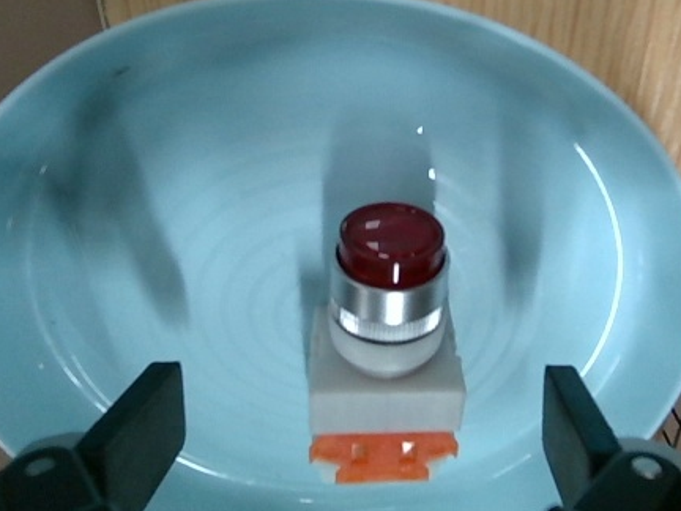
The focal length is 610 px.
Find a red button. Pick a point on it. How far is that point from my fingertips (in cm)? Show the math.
Where the fingertips would meet: pixel (363, 398), depth: about 16.4 cm
Red button: pixel (391, 248), depth: about 13.0 cm
Forward = object depth - fingertip depth = 13.0 - 16.4 = -3.4 cm
Right of the fingertips: about 0.8 cm
Down from the fingertips: about -4.5 cm
Total distance = sqrt(forward^2 + right^2 + down^2) = sqrt((-3.4)^2 + 0.8^2 + (-4.5)^2) = 5.7 cm
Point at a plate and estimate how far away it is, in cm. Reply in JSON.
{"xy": [139, 212], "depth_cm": 14.7}
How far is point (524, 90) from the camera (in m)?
0.129
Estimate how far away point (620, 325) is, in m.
0.167
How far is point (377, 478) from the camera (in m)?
0.153
